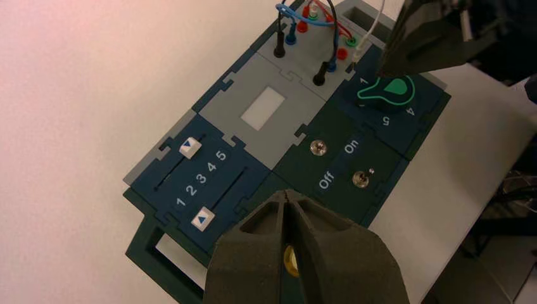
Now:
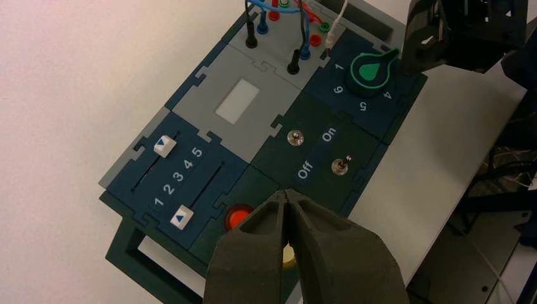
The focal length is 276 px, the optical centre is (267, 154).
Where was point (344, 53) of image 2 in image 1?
[370, 68]
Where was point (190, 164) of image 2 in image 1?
[214, 167]
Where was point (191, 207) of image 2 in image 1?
[212, 209]
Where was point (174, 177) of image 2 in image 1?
[197, 179]
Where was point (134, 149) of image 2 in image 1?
[159, 148]
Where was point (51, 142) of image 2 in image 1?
[75, 136]
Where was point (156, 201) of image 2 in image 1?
[178, 201]
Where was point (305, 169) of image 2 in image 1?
[326, 179]
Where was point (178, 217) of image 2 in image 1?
[200, 218]
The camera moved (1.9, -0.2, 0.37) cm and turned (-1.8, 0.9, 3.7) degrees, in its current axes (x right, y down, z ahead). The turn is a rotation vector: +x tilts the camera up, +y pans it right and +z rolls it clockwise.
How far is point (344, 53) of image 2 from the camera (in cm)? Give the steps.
Match in image 1: (370, 68)
Lens distortion: small
With the camera's turn undone = (370, 68) rotated by (1.8, -0.9, -3.7) degrees = (360, 53)
Shift in x = 360 − 344 = 16 px
Pixels from centre = 360 − 267 = 93 px
Depth = (focal length × move right − pixels from centre × move ahead) ÷ shift = (276 × 1.9 − 93 × 0.37) ÷ 16 = (524.4 − 34.41) ÷ 16 = 489.99 ÷ 16 = 30.6 cm
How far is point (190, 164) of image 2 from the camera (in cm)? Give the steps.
Match in image 1: (214, 167)
Lens distortion: small
With the camera's turn undone = (214, 167) rotated by (1.8, -0.9, -3.7) degrees = (210, 162)
Shift in x = 210 − 190 = 20 px
Pixels from centre = 210 − 267 = -57 px
Depth = (focal length × move right − pixels from centre × move ahead) ÷ shift = (276 × 1.9 − (-57) × 0.37) ÷ 20 = (524.4 − (-21.09)) ÷ 20 = 545.49 ÷ 20 = 27.3 cm
